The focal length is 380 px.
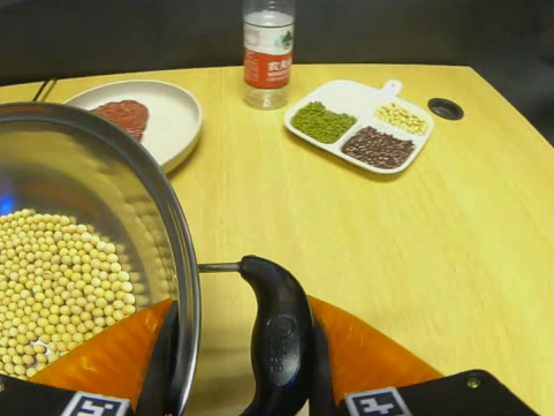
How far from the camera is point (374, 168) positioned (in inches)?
14.64

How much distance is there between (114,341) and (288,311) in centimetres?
5.7

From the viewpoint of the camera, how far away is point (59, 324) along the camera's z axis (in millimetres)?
166

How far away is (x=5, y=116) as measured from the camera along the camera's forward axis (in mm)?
175

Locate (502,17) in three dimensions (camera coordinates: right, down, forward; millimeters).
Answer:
(429, -358, 493)

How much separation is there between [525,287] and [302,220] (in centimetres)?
23.6

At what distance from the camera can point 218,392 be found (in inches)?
9.14

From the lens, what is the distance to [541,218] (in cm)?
34.2

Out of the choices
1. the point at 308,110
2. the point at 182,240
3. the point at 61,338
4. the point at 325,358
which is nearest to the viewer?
the point at 325,358

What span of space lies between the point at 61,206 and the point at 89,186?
0.113 ft

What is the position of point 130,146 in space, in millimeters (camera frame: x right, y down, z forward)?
(-68, -31, 160)

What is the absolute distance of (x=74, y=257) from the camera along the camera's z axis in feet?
0.632

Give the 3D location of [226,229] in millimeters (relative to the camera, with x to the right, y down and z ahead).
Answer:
(-46, 23, 334)

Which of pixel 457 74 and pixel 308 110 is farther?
pixel 457 74

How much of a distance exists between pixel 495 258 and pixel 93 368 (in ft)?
1.131

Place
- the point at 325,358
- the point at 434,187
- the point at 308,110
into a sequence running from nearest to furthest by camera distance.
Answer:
the point at 325,358 < the point at 434,187 < the point at 308,110

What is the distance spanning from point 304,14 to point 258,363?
1.784 ft

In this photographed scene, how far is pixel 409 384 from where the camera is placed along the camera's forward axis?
0.085 meters

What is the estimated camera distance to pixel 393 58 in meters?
0.559

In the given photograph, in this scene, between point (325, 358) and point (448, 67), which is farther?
point (448, 67)

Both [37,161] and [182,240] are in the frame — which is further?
[37,161]

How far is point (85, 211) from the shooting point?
204 mm
